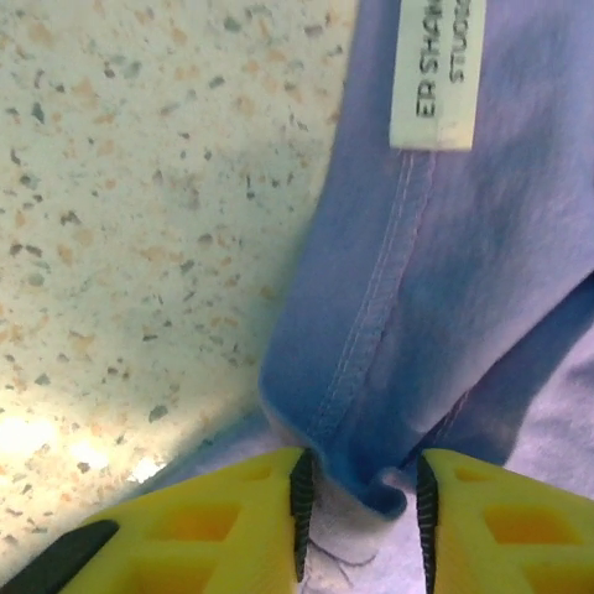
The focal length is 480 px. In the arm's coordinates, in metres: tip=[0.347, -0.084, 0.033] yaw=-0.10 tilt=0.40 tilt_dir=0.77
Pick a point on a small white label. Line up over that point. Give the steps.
Small white label: at (439, 36)
Going straight down, the gripper lands at: (347, 442)
Gap right in the image: about 0.020 m
Gap up in the image: about 0.085 m
Image right, in the arm's axes = (cos(yaw), sin(yaw)) = (cos(-0.10), sin(-0.10)) = (0.995, -0.100)
Image up, in the arm's axes = (-sin(yaw), cos(yaw)) = (0.100, 0.995)
Move = gap right * image right + gap up * image up = 0.020 * (0.995, -0.100) + 0.085 * (0.100, 0.995) = (0.028, 0.083) m
Goal = tip + move = (0.347, -0.084) + (0.028, 0.083) = (0.375, -0.001) m
Distance to move = sqrt(0.028^2 + 0.083^2) = 0.088 m
Already lined up (within 0.02 m)? 0.088 >= 0.02, so no
